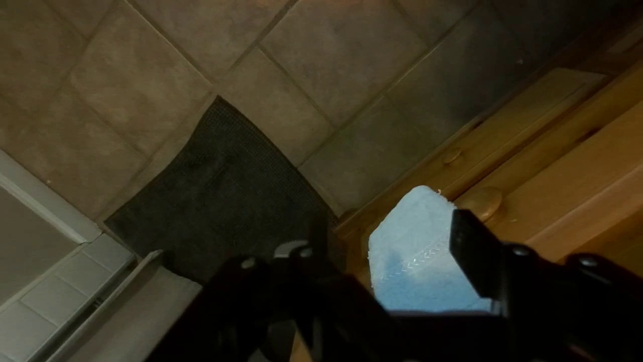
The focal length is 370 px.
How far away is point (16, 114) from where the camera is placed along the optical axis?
104.4 cm

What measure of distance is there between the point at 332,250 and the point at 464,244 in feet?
3.136

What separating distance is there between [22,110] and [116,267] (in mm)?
513

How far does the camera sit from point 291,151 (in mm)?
1017

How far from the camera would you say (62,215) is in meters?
1.090

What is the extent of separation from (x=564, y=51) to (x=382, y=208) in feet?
1.824

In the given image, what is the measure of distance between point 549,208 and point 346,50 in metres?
0.735

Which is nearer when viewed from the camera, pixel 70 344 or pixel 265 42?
pixel 70 344

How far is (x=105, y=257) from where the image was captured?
3.598 feet

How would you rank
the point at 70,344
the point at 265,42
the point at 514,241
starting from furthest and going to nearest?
the point at 265,42
the point at 70,344
the point at 514,241

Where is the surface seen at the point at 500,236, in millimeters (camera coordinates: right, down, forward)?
(141, 42, 294)

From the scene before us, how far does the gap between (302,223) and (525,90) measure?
2.163 ft

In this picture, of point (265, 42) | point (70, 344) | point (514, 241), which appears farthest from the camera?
point (265, 42)

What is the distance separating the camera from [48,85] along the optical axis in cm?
99.9

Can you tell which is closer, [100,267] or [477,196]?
[477,196]

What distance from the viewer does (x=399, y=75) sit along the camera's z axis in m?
0.927

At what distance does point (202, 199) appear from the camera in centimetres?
107.4

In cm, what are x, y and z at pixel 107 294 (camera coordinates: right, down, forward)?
(-59.8, 30.7, 101.8)

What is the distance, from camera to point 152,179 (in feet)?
3.518

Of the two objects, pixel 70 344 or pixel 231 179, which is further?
pixel 231 179

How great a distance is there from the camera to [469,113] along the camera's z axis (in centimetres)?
94.3

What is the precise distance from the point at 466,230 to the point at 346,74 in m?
0.840

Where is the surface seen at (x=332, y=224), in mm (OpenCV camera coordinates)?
(26, 123, 1086)
